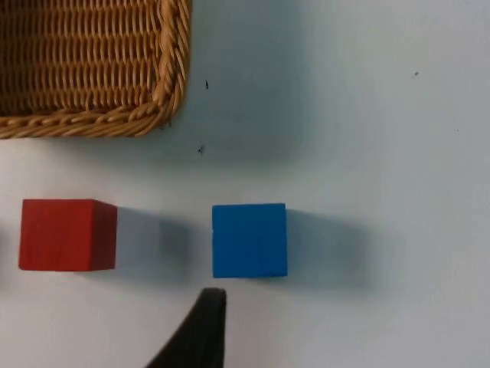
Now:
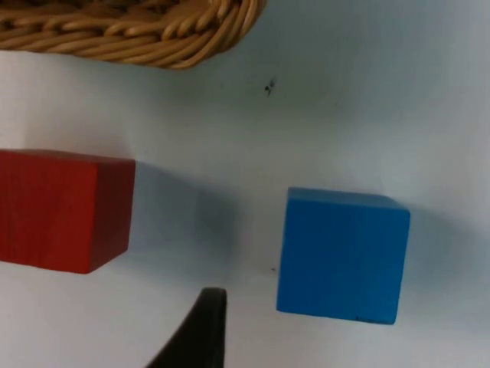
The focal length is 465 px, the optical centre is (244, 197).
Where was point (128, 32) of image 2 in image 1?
[108, 120]
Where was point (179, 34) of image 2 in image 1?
[137, 117]
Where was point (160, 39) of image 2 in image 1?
[127, 121]
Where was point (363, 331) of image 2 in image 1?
[282, 302]
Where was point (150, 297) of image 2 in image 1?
[133, 301]
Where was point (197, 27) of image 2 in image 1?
[147, 113]
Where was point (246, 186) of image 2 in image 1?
[192, 214]
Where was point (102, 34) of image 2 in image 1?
[94, 122]
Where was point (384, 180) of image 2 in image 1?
[280, 198]
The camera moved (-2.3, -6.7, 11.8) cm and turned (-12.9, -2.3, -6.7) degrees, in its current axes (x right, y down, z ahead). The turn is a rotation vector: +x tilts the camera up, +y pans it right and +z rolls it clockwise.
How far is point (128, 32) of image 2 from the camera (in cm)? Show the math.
Match in image 1: (108, 120)
Lens distortion: small
Without the rotation = (108, 120) rotated by (12.9, 2.3, 6.7) degrees = (136, -8)
Parallax in y = -8 − 32 = -40 px
Pixels from centre = -8 − 197 = -205 px
Depth = (focal length × move down − pixels from centre × move ahead) / parallax = (465 × (-6.7) − (-205) × 11.8) / (-40) = (-3115.5 − (-2419)) / (-40) = -696.5 / (-40) = 17.4 cm
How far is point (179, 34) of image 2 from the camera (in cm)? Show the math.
Match in image 1: (137, 117)
Lens distortion: small
Without the rotation = (137, 117) rotated by (12.9, 2.3, 6.7) degrees = (167, -8)
Parallax in y = -8 − 34 = -42 px
Pixels from centre = -8 − 197 = -205 px
Depth = (focal length × move down − pixels from centre × move ahead) / parallax = (465 × (-6.7) − (-205) × 11.8) / (-42) = (-3115.5 − (-2419)) / (-42) = -696.5 / (-42) = 16.6 cm
